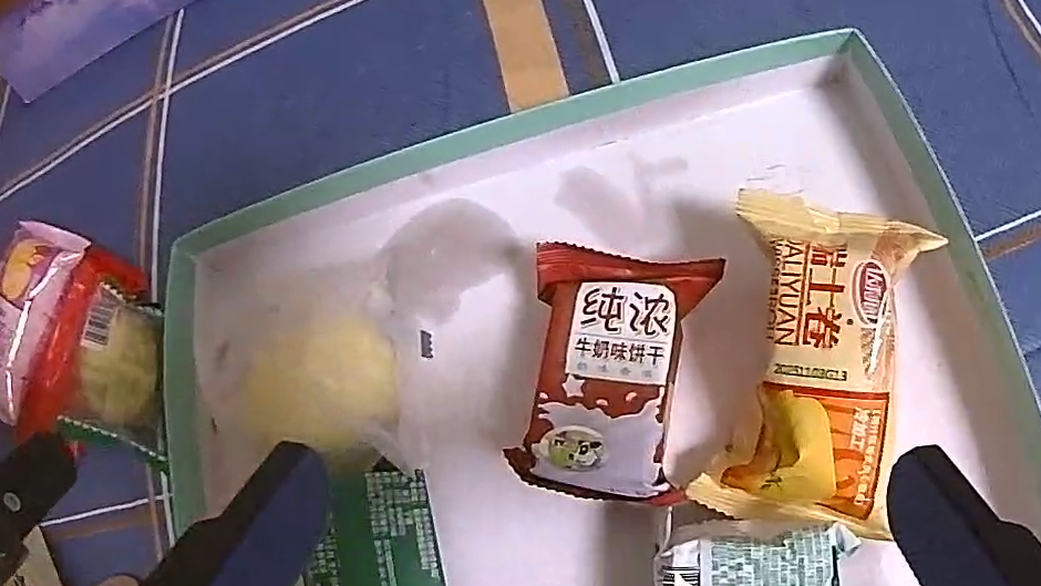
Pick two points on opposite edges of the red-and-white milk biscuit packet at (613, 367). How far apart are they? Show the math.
Real size ≈ 7.5 cm
Edges: (593, 497), (630, 259)
Size in pixels = √((630 - 593)² + (497 - 259)²) = 241 px
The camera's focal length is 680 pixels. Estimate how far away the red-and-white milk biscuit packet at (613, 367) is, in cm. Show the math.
Distance = focal length × real size / size in pixels = 680 × 7.5 / 241 = 21.2 cm
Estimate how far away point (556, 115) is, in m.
0.246
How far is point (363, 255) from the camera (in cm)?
25.8
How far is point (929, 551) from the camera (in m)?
0.084
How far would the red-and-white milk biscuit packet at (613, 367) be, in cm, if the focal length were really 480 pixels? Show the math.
Distance = focal length × real size / size in pixels = 480 × 7.5 / 241 = 14.9 cm
